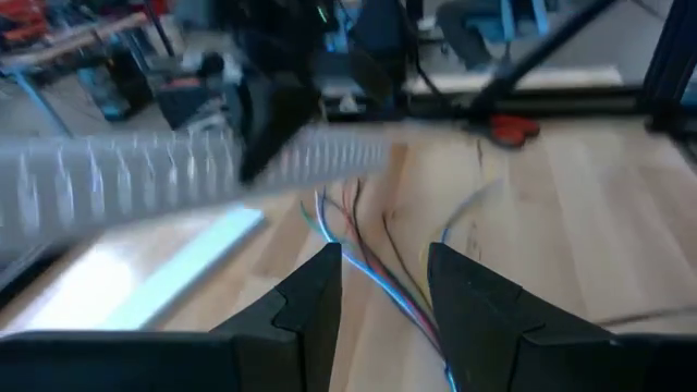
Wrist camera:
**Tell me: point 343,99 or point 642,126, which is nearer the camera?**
point 642,126

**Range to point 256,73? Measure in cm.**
23.7

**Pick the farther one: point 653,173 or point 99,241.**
point 99,241

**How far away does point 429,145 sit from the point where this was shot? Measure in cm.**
51.3

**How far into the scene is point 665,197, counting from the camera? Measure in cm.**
36.1

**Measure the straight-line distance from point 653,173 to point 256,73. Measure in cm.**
43.6

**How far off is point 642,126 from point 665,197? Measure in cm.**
15.5

